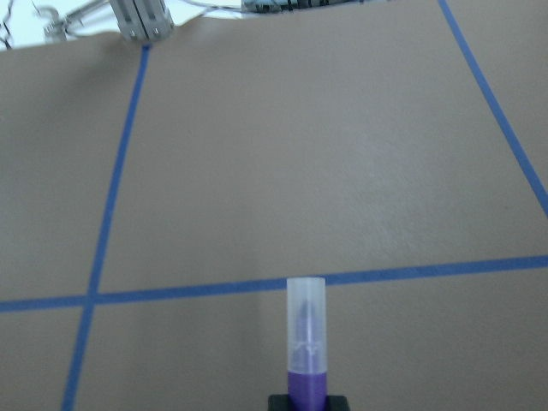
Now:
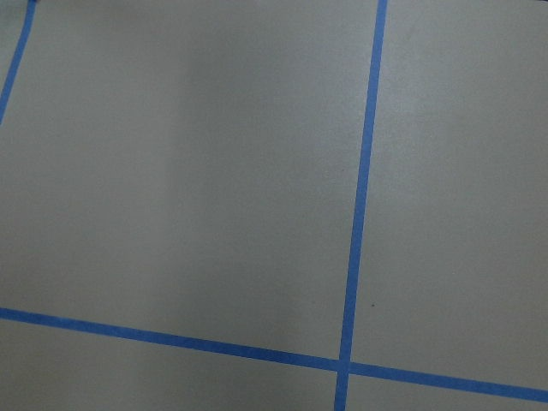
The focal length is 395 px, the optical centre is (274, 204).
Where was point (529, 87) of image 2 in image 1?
out of view
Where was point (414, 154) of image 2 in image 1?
[518, 51]
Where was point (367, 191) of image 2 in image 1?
[488, 82]
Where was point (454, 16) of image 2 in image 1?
out of view
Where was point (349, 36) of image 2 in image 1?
out of view
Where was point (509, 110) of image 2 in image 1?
out of view
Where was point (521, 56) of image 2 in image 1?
out of view
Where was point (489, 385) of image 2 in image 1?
out of view
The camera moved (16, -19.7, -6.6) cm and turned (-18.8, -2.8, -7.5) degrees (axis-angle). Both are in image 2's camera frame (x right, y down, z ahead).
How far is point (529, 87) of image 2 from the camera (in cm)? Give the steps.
Match in image 1: out of view, so can't triangulate
Estimated depth ≈ 40.6 cm
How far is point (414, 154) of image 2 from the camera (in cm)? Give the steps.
Match in image 1: (518, 51)
Lens distortion: small
Without the rotation = (518, 51) rotated by (18.8, 2.8, 7.5) degrees = (632, -90)
Parallax in y = -90 - 154 = -244 px
Pixels from centre = -90 - 204 = -294 px
Depth = (focal length · move down - pixels from centre · move ahead) / parallax = (395 · (-19.7) - (-294) · (-6.6)) / (-244) = (-7781.5 - 1940.4) / (-244) = -9721.9 / (-244) = 39.8 cm
